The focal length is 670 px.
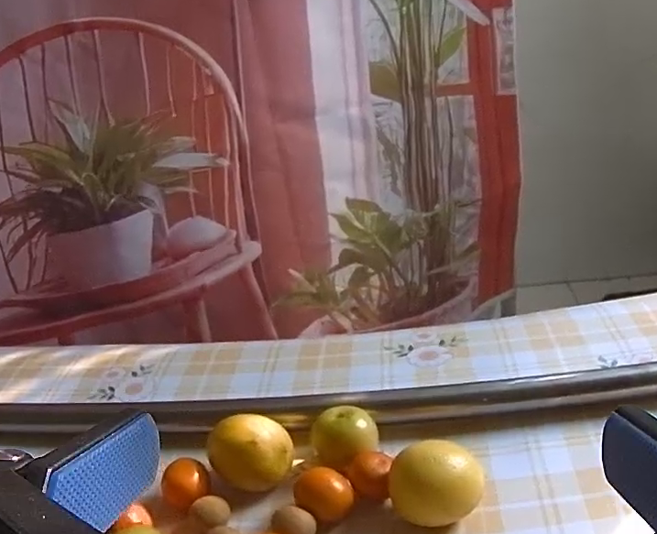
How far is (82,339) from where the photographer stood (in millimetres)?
867

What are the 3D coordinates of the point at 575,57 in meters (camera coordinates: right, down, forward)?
(0.541, -0.464, 1.394)

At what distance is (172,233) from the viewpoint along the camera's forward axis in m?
0.883

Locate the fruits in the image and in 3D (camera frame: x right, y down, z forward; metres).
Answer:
(312, 482), at (-0.011, 0.139, 0.429)

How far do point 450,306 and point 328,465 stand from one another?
74.1 centimetres

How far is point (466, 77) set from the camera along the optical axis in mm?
1044

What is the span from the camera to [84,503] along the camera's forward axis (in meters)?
0.101

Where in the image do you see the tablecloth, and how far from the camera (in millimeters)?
(561, 490), 425 millimeters

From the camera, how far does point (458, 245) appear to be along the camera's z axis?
114.1cm

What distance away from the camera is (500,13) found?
1.040 metres

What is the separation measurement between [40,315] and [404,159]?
578 mm

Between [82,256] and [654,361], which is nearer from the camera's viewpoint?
[654,361]

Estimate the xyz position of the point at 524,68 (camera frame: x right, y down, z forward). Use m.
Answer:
(0.425, -0.436, 1.415)

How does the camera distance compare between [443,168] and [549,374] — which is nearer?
[549,374]

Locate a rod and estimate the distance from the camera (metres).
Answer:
(412, 403), 0.502 metres

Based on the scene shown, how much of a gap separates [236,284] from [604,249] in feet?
3.278

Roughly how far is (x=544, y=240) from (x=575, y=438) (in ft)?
3.846

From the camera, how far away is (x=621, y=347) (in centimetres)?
56.5

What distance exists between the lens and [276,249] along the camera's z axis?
0.989 m

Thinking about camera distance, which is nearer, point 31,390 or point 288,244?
point 31,390
